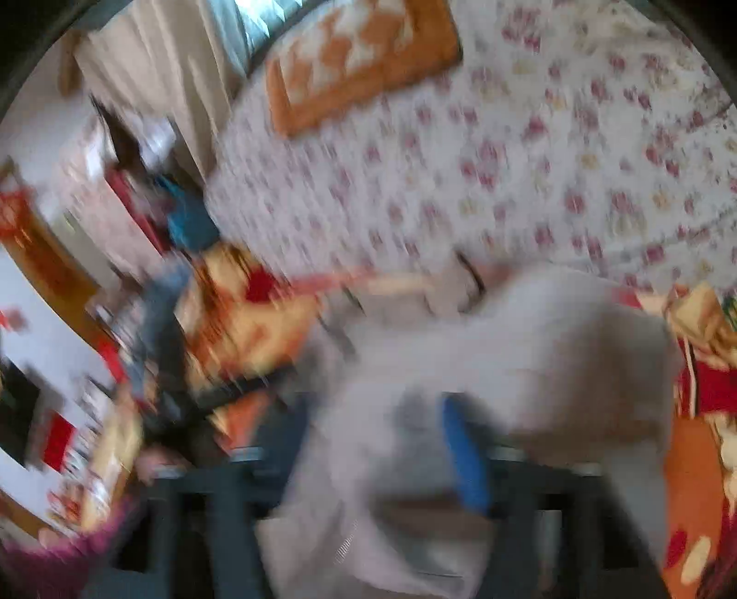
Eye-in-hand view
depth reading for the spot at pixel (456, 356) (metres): 0.29
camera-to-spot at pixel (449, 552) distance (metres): 0.16
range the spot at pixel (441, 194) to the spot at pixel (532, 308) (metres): 0.20
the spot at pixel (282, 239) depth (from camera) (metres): 0.61
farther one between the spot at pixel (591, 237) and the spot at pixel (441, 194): spot at pixel (441, 194)
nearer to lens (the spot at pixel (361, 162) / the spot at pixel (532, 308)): spot at pixel (532, 308)
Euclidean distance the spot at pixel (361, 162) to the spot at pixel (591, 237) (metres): 0.36
